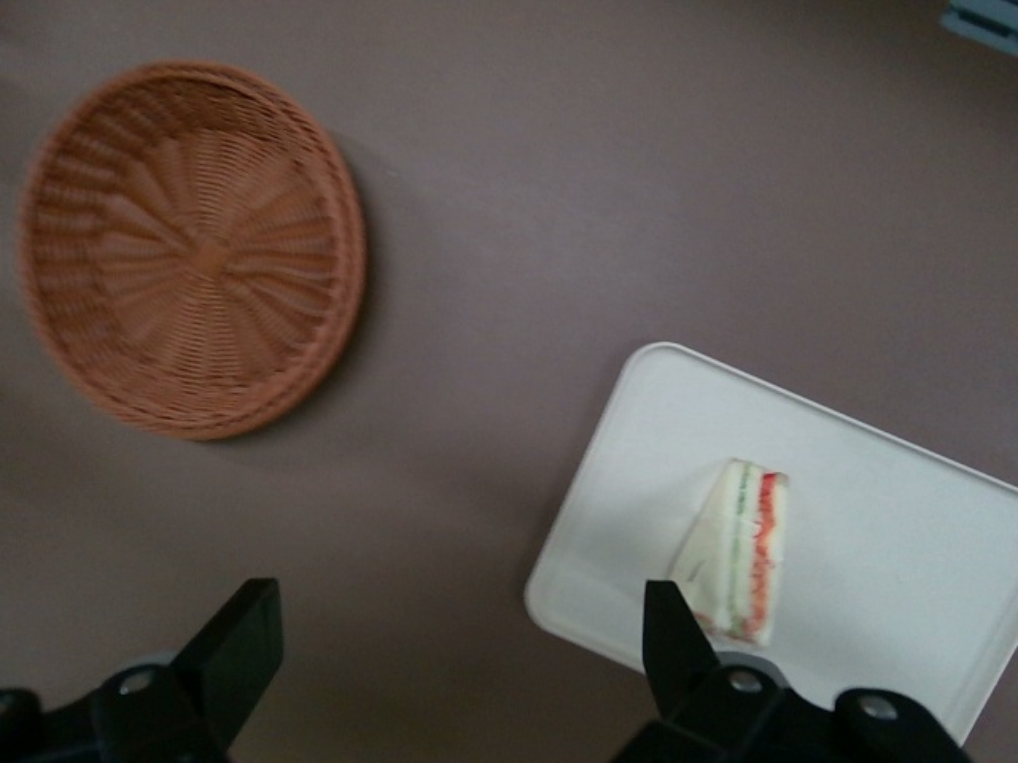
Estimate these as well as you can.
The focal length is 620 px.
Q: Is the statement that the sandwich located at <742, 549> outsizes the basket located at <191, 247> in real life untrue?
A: yes
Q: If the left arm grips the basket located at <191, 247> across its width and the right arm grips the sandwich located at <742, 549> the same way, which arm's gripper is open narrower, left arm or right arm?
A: right arm
